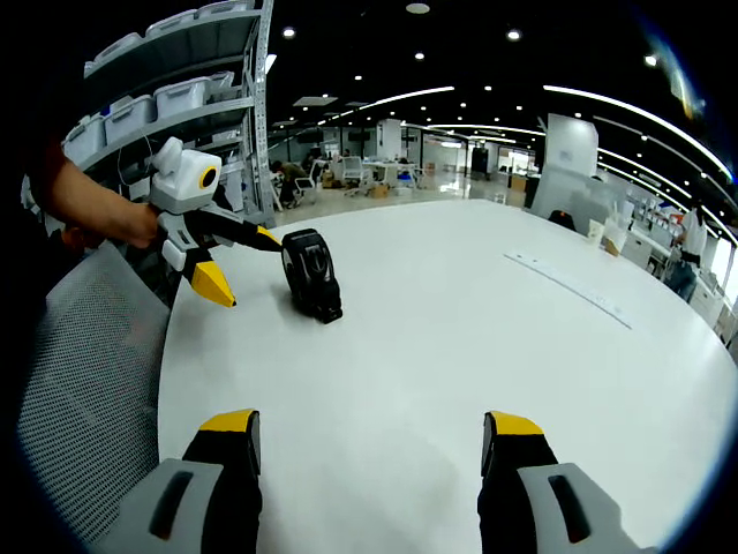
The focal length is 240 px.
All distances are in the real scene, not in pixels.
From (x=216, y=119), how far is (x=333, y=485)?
1211 millimetres

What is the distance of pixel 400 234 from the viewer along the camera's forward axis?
1.649ft

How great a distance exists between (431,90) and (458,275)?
16.839 feet

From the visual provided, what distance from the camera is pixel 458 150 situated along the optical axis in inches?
185.07

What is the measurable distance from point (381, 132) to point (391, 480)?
6.027 metres

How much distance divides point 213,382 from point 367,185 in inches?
182.40

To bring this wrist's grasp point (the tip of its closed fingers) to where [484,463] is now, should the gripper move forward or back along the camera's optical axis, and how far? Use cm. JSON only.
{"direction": "back", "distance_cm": 5.5}

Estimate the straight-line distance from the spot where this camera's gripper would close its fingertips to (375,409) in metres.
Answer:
0.053

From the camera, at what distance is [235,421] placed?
0.079m

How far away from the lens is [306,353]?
22.0 centimetres

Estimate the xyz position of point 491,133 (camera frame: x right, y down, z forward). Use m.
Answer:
(2.824, -3.816, 4.367)

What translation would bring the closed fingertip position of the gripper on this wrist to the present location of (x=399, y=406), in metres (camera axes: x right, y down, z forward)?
(0.017, 0.025, 0.048)

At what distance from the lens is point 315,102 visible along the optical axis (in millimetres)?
3720

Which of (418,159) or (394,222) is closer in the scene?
(394,222)

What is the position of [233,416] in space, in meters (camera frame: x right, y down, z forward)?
(-0.059, 0.052, 0.082)

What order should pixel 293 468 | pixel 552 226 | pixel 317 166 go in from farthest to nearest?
pixel 317 166 → pixel 552 226 → pixel 293 468

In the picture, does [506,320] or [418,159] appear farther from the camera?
[418,159]

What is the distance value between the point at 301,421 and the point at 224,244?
0.245 meters

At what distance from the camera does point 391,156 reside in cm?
501.3

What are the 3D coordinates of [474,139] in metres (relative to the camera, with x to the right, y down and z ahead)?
(2.410, -3.674, 4.576)

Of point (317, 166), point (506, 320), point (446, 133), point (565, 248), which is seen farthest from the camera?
point (446, 133)

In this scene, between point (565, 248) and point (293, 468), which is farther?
point (565, 248)

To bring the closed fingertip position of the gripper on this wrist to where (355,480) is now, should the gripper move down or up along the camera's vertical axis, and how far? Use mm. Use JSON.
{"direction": "down", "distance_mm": 57}

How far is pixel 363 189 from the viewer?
13.996 ft

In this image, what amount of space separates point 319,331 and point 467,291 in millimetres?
199

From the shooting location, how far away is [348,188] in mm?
4412

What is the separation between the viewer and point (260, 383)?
187 mm
